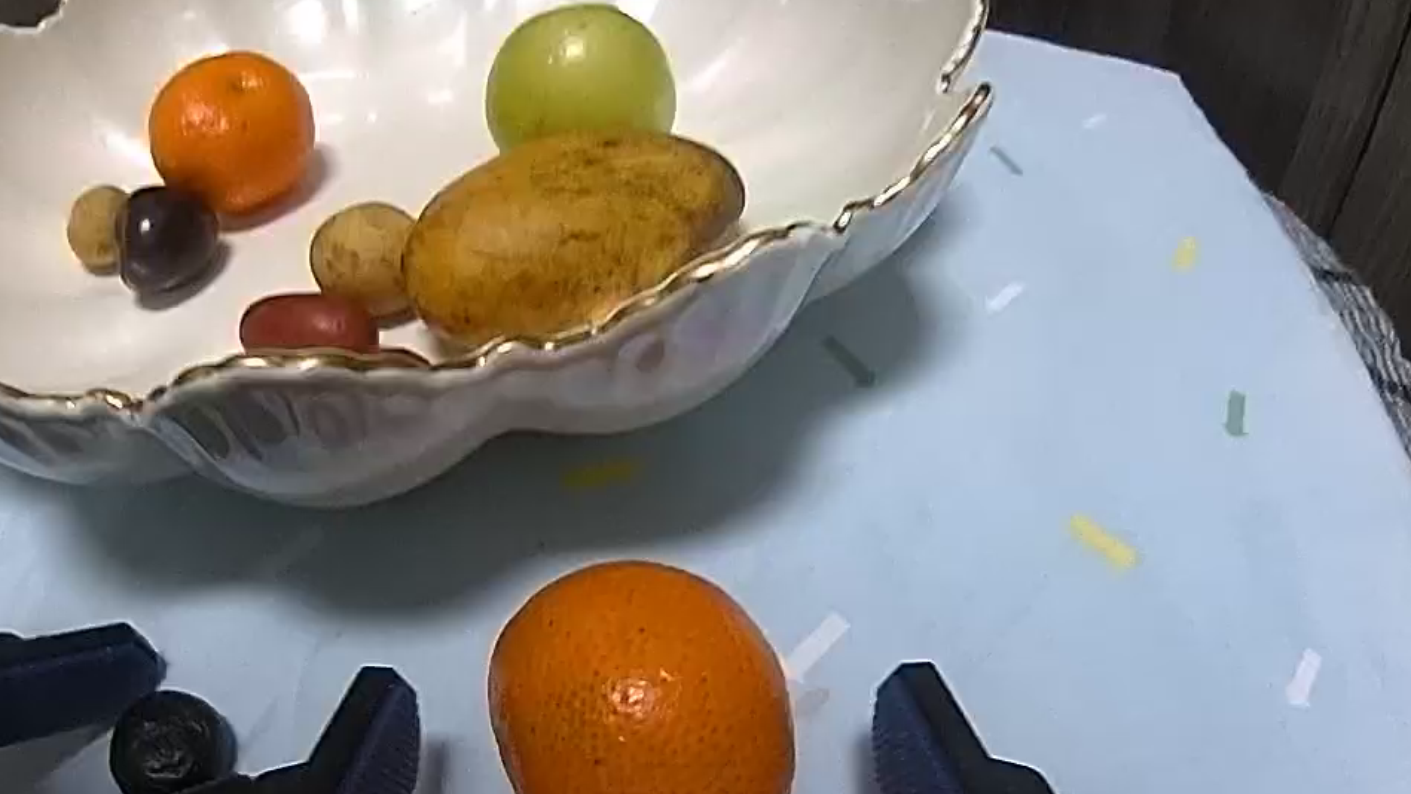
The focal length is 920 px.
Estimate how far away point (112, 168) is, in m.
0.242
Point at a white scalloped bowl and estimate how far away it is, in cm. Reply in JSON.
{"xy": [824, 76], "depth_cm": 22.8}
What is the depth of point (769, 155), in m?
0.230
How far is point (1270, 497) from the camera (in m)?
0.163
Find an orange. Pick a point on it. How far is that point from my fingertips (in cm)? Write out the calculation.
Where the fingertips would meet: at (651, 692), depth ≈ 12.9 cm
Orange: at (643, 727), depth ≈ 10.1 cm
Forward = object depth − fingertip depth = 10.1 − 12.9 = -2.8 cm
Right of the fingertips ≈ -0.1 cm
Down from the fingertips ≈ -0.4 cm
Distance = √(forward² + right² + down²) = √((-2.8)² + (-0.1)² + (-0.4)²) = 2.8 cm
